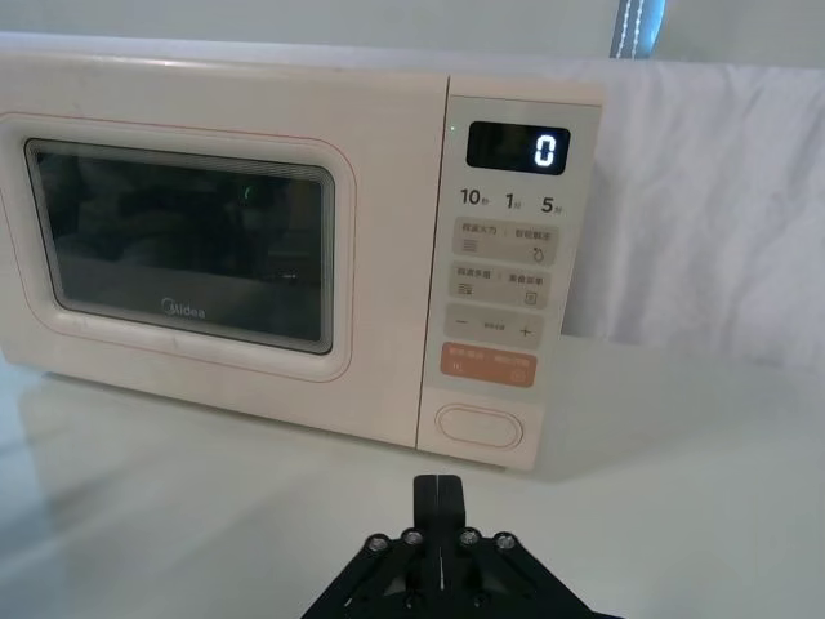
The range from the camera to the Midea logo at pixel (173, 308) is 14.3in.
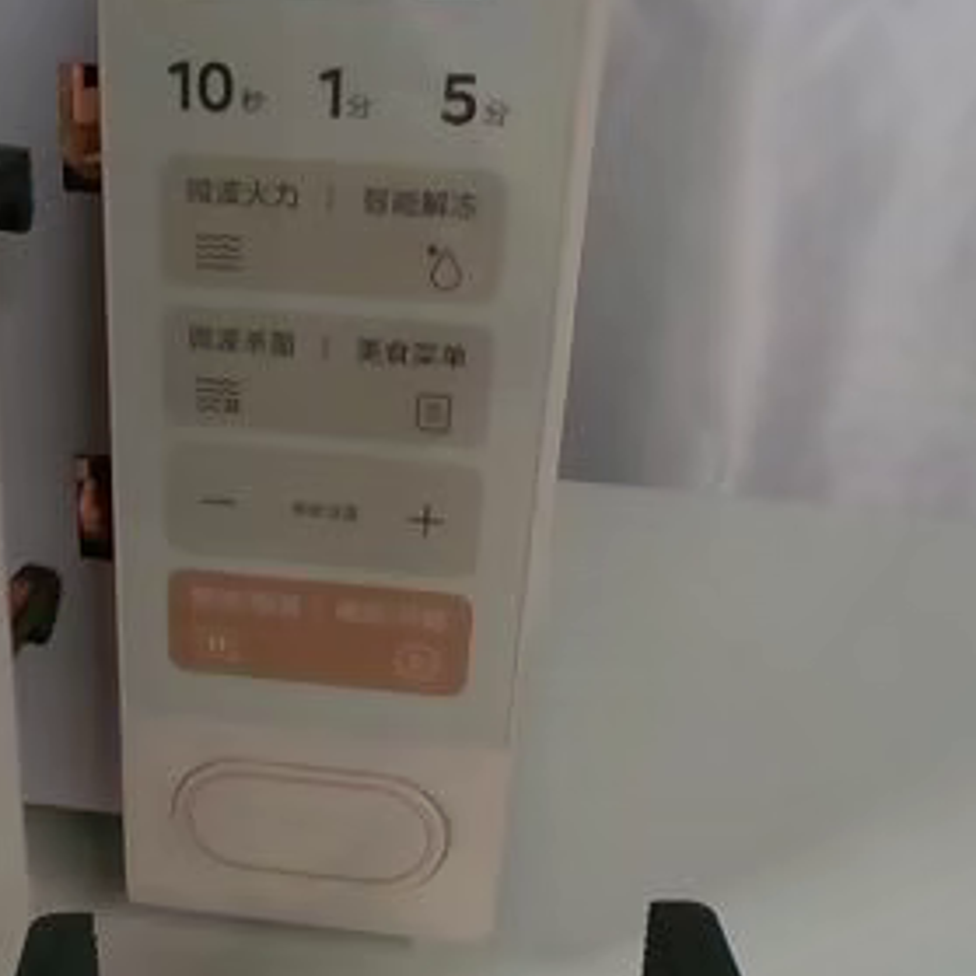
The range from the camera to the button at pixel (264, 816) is 11.3in.
